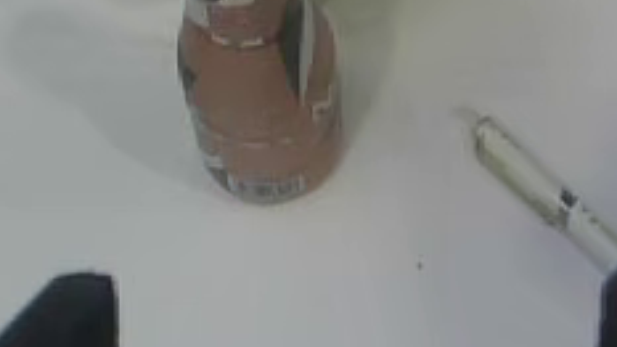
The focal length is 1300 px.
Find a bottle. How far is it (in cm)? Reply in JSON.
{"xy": [255, 67], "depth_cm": 43.4}
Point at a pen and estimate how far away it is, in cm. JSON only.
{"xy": [554, 197], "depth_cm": 50.0}
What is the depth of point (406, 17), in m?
0.558
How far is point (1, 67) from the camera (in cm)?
55.7
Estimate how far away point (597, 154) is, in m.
0.518
